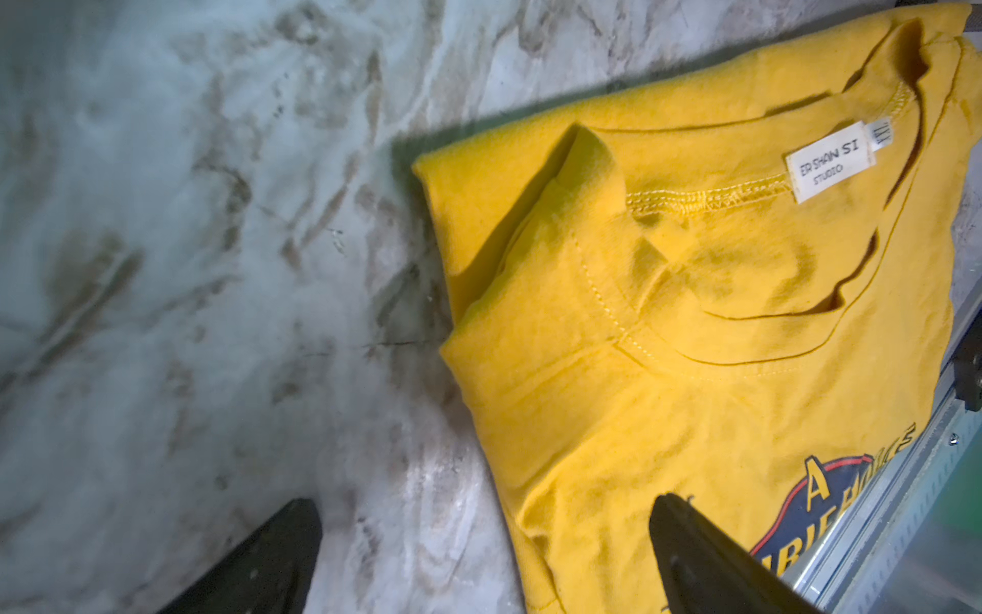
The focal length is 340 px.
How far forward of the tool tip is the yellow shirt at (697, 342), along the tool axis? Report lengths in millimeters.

48 millimetres in the pointing direction.

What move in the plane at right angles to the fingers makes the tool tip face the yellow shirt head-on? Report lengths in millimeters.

79 millimetres right and 22 millimetres up in the tool frame.

